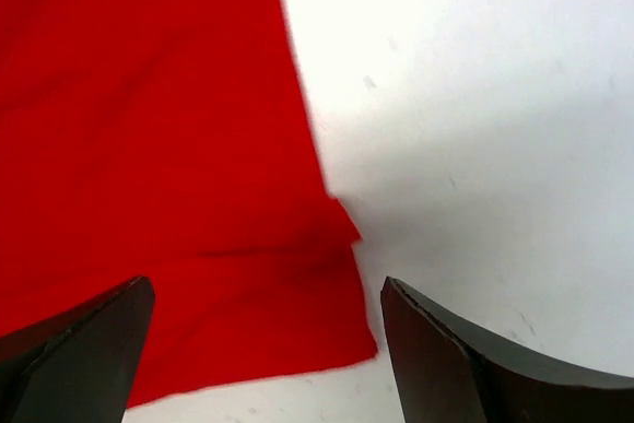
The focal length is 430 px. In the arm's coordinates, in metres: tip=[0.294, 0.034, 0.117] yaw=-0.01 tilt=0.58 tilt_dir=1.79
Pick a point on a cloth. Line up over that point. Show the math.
Cloth: at (122, 134)
Spot straight below the gripper: (302, 207)
Gap right in the image ≈ -0.110 m
Gap up in the image ≈ 0.041 m
Image right, in the arm's axes = (cos(yaw), sin(yaw)) = (cos(-0.01), sin(-0.01)) = (1.000, -0.010)
Image up, in the arm's axes = (-sin(yaw), cos(yaw)) = (0.010, 1.000)
Move = gap right × image right + gap up × image up = -0.110 × (1.000, -0.010) + 0.041 × (0.010, 1.000) = (-0.110, 0.042) m
Goal = tip + move = (0.294, 0.034) + (-0.110, 0.042) = (0.184, 0.076) m
Distance to move = √((-0.110)² + 0.042²) = 0.118 m
Lined up before the move (within 0.02 m)? 0.118 ≥ 0.02, so no
